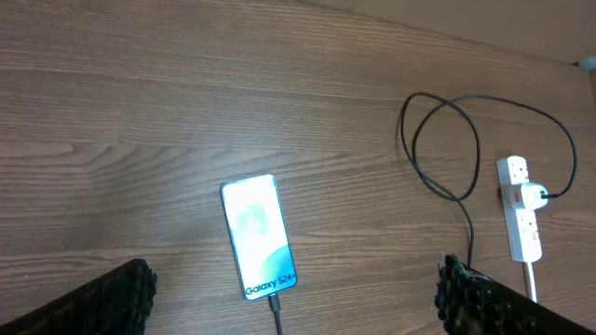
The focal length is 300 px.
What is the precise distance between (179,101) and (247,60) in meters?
0.12

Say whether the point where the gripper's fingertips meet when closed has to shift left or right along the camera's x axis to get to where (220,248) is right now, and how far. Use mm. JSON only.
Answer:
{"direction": "left", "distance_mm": 102}

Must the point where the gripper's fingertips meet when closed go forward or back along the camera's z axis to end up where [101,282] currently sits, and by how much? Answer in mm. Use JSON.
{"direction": "back", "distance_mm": 20}

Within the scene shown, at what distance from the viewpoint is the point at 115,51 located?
0.39 metres

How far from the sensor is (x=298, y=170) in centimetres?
45.4

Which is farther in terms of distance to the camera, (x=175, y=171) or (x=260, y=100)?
(x=260, y=100)

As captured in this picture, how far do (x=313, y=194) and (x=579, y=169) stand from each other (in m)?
0.72

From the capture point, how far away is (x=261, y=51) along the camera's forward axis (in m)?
0.46

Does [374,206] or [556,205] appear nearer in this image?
[374,206]

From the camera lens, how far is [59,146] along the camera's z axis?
34.8cm

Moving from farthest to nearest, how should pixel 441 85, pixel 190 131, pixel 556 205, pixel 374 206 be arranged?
pixel 556 205
pixel 441 85
pixel 374 206
pixel 190 131

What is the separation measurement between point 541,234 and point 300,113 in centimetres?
59.0

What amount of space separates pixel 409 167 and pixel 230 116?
1.046 ft

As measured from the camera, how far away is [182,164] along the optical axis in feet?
1.30

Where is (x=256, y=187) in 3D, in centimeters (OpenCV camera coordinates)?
(-5.8, 2.7, 41.7)

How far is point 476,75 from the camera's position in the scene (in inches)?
25.20

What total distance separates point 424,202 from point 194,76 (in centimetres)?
42.8

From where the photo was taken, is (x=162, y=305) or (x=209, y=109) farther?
(x=209, y=109)

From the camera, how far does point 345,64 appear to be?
516 mm

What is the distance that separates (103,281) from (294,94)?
424mm

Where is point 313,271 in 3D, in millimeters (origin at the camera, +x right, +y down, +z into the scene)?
(21, 150, 440)

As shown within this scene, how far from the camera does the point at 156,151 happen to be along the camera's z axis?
0.39 m

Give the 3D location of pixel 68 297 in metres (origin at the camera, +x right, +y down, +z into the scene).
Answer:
(-0.053, 0.030, 0.068)

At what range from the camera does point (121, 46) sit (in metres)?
0.39

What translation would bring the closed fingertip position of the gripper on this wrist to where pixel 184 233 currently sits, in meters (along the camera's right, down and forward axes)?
(-0.144, 0.049, 0.288)

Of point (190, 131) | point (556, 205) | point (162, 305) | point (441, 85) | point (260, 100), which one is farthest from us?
point (556, 205)

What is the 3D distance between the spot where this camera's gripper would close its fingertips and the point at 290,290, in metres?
0.36
